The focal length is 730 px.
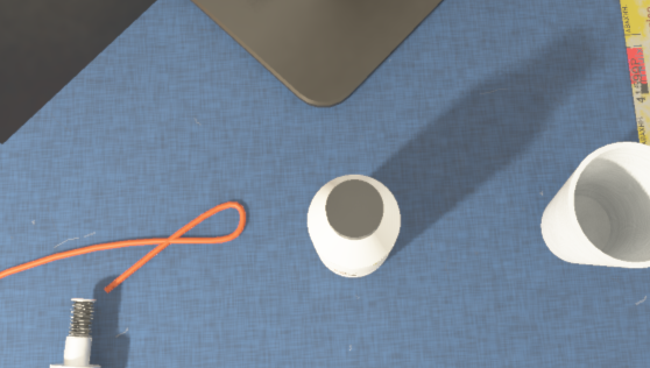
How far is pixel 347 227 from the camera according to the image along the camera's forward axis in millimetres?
369

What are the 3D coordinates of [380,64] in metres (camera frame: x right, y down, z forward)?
(0.040, -0.086, 0.526)

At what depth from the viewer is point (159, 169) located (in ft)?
1.711

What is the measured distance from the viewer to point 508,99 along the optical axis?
1.714ft

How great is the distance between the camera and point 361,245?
0.390m

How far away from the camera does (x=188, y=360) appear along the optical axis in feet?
1.627

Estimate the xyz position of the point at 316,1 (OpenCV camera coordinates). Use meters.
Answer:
(-0.006, -0.133, 0.531)

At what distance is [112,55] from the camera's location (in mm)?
539

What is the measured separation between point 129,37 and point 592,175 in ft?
1.113

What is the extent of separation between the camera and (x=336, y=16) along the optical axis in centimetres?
52.8

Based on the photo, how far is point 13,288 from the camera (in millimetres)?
509

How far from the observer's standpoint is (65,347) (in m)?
0.481

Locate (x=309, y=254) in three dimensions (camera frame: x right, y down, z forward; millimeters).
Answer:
(-11, 49, 506)
